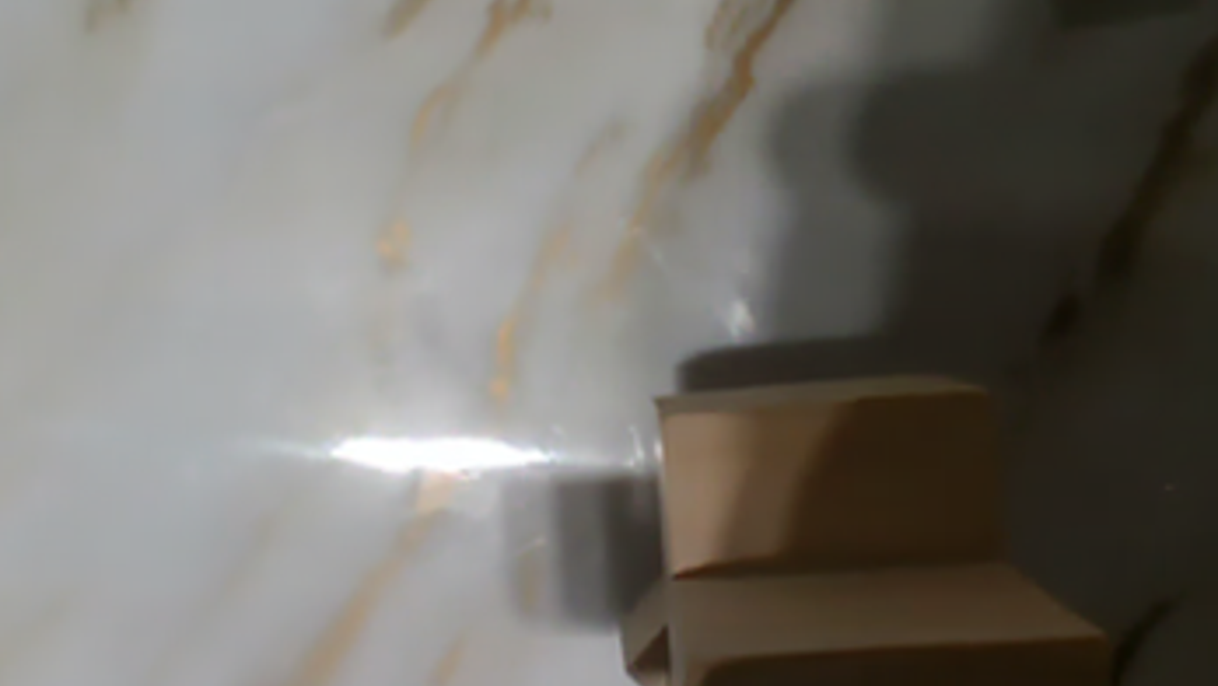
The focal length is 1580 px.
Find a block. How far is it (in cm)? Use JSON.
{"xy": [831, 477], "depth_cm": 23.5}
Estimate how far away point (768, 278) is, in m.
0.332
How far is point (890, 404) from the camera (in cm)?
23.5
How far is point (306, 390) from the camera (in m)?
0.332
